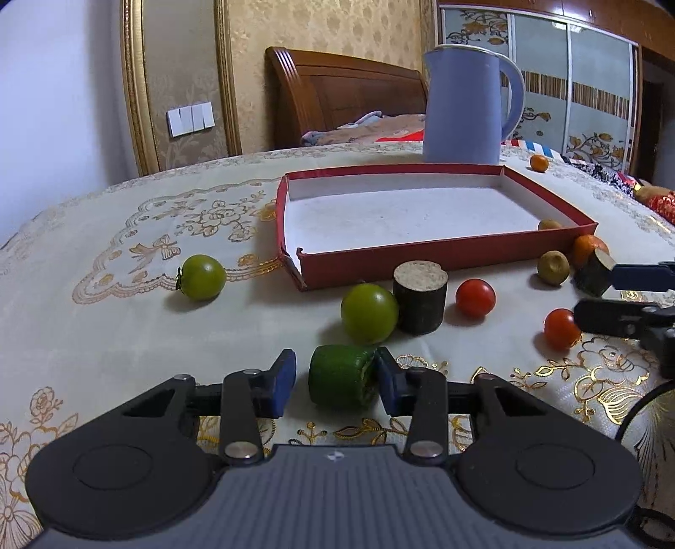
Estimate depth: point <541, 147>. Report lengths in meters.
1.726
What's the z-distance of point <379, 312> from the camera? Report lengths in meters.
0.172
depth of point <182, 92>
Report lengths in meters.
0.789
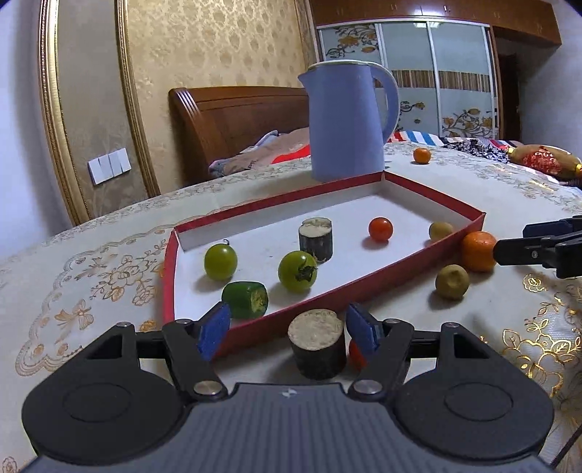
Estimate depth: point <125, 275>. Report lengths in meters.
0.294
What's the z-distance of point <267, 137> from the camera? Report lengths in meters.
1.593
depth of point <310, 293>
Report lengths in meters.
0.229
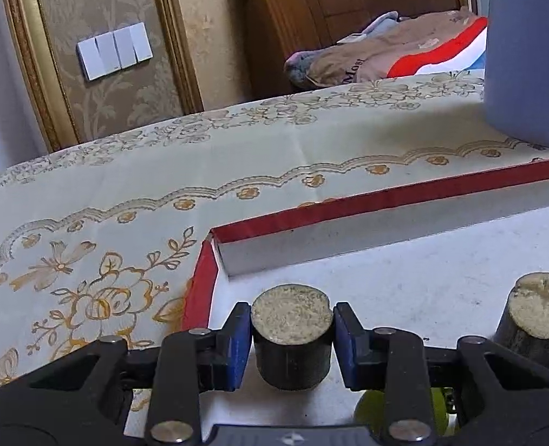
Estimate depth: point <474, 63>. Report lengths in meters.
1.108
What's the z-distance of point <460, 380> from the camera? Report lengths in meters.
0.083
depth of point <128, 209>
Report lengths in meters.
0.337
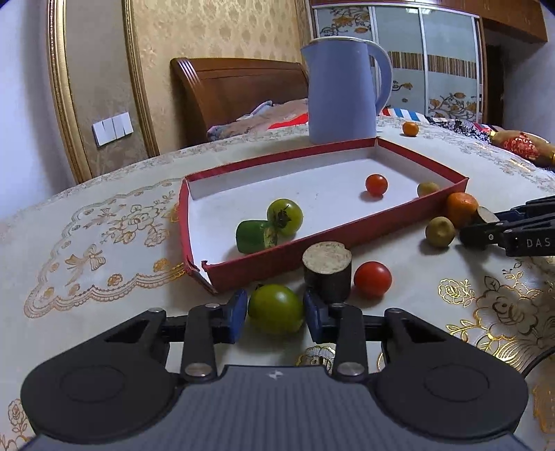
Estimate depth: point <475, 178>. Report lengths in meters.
0.330
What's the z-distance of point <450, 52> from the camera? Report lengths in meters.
2.187
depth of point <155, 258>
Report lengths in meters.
0.239
